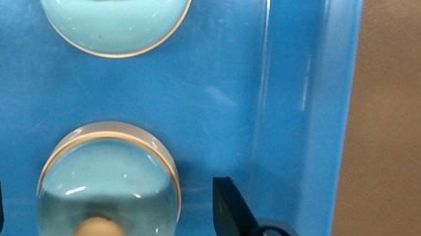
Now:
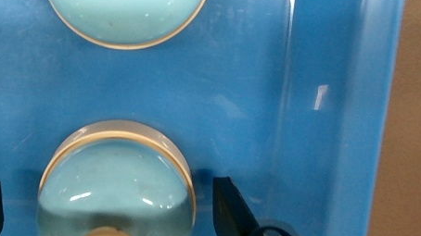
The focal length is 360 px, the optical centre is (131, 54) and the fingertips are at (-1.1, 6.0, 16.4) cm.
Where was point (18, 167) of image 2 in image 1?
[19, 165]
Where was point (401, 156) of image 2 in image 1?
[368, 153]
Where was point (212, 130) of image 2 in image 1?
[196, 128]
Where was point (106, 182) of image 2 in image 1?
[99, 178]
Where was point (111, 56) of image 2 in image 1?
[103, 63]
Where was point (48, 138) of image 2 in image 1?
[47, 138]
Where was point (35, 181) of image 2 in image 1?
[35, 178]
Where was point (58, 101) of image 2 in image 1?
[56, 104]
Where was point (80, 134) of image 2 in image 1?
[75, 134]
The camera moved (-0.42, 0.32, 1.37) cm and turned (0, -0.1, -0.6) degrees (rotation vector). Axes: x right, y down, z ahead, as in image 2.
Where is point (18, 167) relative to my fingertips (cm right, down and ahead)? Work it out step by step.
In image 1: (19, 165)
Lens distortion: small
With the camera's turn undone = (19, 165) rotated by (0, 0.1, 0.6) degrees = (19, 164)
Parallax in y = 164 - 167 = -3 px, too small to triangulate
Depth by eye: about 15.5 cm
Right of the camera = (x - centre x) * depth / focal length = (18 - 131) * 15.5 / 360 = -4.9 cm
Down from the camera = (y - centre y) * depth / focal length = (167 - 54) * 15.5 / 360 = 4.9 cm
From the fingertips = (right, down, depth) - fingertips = (-4.9, 4.9, 15.5) - (-1.1, 6.0, 16.4) = (-3.8, -1.1, -0.9) cm
Between the fingers? maybe
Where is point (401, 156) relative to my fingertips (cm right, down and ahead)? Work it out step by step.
In image 1: (368, 153)
Lens distortion: small
With the camera's turn undone = (368, 153) rotated by (0, 0.1, 0.6) degrees = (368, 156)
Parallax in x = 368 - 401 = -33 px
Pixels from centre = 368 - 131 = 237 px
Depth = (focal length * move right - pixels from centre * move ahead) / parallax = (360 * (-0.42) - 237 * 1.37) / (-33) = (-151.2 - 324.69) / (-33) = -475.89 / (-33) = 14.4 cm
Right of the camera: about 10.9 cm
Down from the camera: about 4.2 cm
From the fingertips = (right, down, depth) - fingertips = (10.9, 4.2, 14.4) - (-1.1, 6.0, 16.4) = (12.0, -1.8, -2.0) cm
Between the fingers? no
